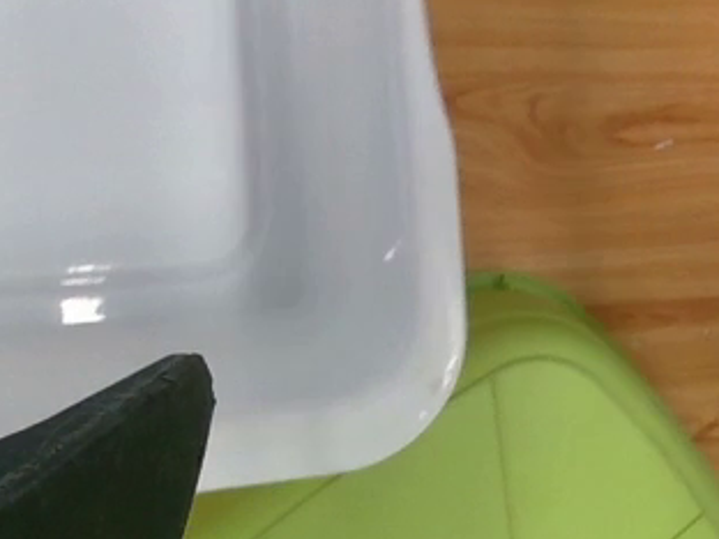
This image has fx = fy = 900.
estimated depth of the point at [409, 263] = 280 mm.
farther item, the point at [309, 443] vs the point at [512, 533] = The point at [512, 533].
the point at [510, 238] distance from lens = 432 mm.
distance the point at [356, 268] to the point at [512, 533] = 135 mm.
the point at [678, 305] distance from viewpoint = 442 mm.
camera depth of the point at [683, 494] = 357 mm.
